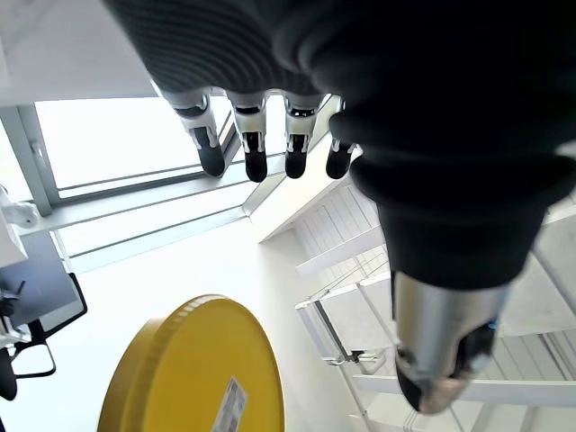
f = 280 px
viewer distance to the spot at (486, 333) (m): 0.08
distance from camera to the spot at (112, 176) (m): 1.90
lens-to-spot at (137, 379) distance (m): 0.17
